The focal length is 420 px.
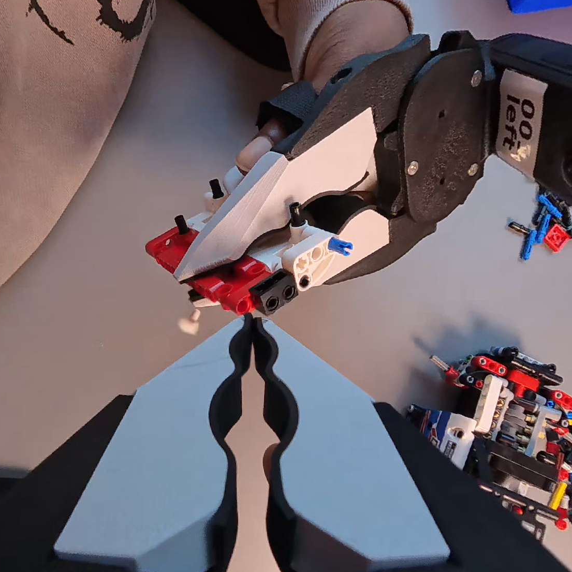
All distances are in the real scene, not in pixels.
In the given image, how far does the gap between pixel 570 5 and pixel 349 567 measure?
48.3 cm

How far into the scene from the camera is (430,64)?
0.185 metres

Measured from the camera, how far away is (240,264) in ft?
0.573

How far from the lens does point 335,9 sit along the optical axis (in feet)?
0.760

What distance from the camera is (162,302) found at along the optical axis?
0.948 feet

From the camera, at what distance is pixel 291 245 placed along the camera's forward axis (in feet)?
0.593

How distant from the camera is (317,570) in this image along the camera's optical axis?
0.065 m

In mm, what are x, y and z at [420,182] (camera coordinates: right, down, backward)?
(61, -44, -209)

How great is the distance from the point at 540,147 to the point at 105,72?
242mm

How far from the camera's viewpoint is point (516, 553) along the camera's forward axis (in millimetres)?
60

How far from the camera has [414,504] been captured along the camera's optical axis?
0.067 meters

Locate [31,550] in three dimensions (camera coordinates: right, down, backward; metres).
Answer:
(-0.039, 0.040, -0.055)

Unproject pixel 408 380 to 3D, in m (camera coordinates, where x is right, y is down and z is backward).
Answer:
(0.091, 0.074, -0.314)

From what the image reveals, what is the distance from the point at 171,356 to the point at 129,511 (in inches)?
8.91

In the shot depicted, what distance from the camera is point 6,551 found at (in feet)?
0.179
